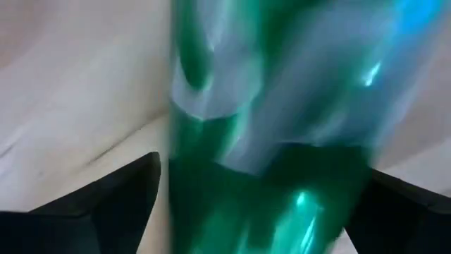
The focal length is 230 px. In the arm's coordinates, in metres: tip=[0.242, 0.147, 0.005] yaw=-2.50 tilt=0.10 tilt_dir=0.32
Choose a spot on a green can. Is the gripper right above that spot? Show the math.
Green can: pixel (268, 141)
Spot straight below the gripper: (247, 160)
Gap right in the image ≈ 0.010 m
Gap up in the image ≈ 0.010 m
Image right, in the arm's axes = (cos(yaw), sin(yaw)) = (cos(-2.50), sin(-2.50)) = (-0.801, -0.598)
Image up, in the arm's axes = (-sin(yaw), cos(yaw)) = (0.598, -0.801)
Move = gap right × image right + gap up × image up = 0.010 × (-0.801, -0.598) + 0.010 × (0.598, -0.801) = (-0.002, -0.014) m
Target = tip + move = (0.242, 0.147) + (-0.002, -0.014) = (0.240, 0.133) m
Distance to move = √((-0.002)² + (-0.014)²) = 0.014 m
Lined up (within 0.02 m)? 0.014 < 0.02, so yes
